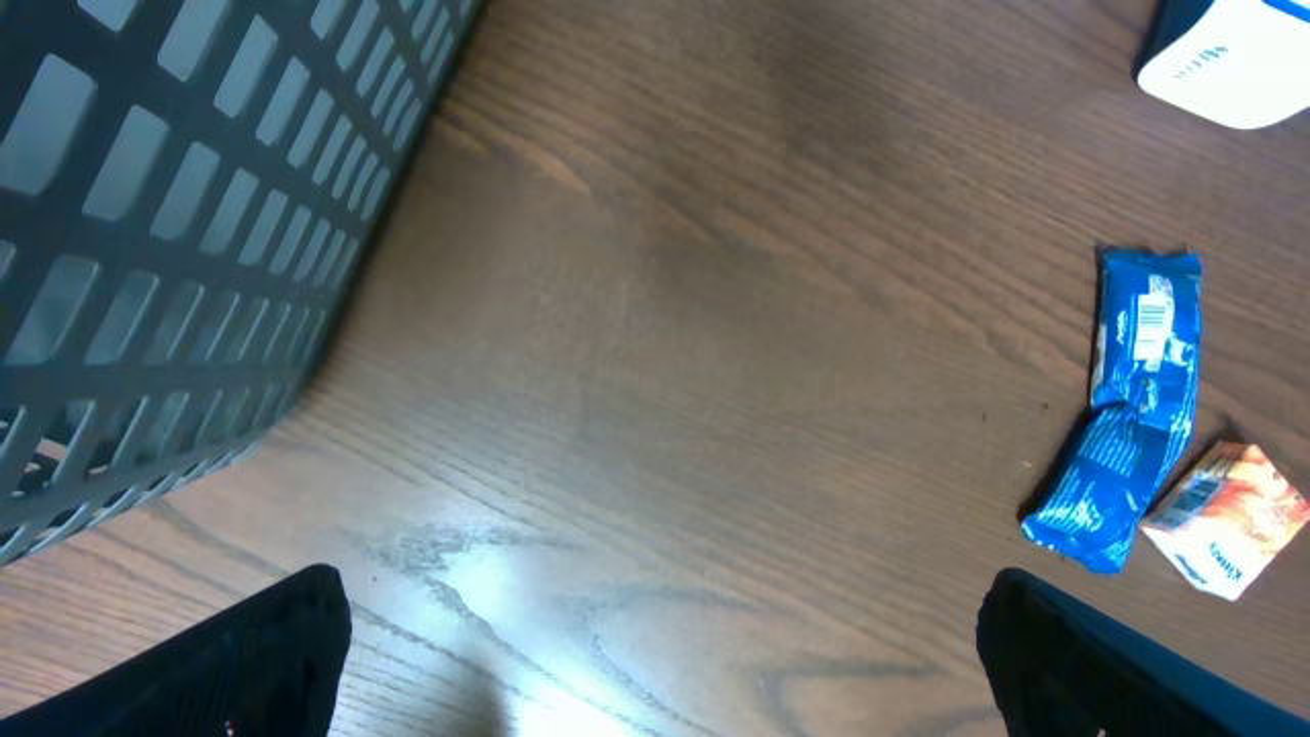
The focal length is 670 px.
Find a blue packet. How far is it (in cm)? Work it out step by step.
Position in the image: (1134, 437)
Edges: (1082, 562), (1173, 256)
Apparent size = sqrt((1173 - 1082)**2 + (562 - 256)**2) = 319 px
Actual size ~ 18.8 cm
Distance from the camera = focal length * actual size / apparent size = 670 * 18.8 / 319 = 39.5 cm
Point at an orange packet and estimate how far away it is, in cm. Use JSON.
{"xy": [1231, 514], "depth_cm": 36.3}
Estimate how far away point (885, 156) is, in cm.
38.2
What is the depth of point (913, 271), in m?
0.383
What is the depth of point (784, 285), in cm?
37.6
